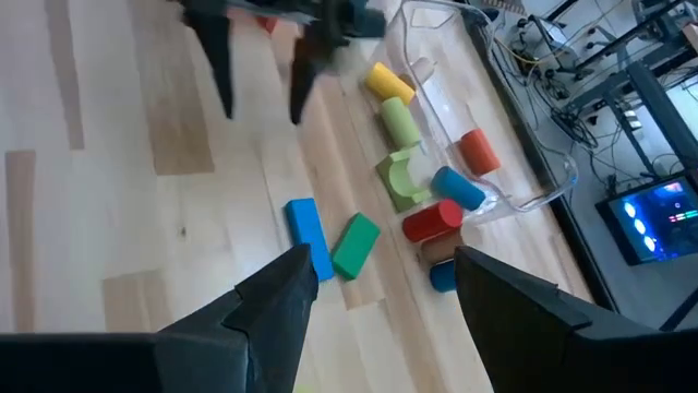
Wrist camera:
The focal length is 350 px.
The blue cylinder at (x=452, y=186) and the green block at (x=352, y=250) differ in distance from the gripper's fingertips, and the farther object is the blue cylinder.
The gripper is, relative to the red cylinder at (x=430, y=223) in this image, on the left.
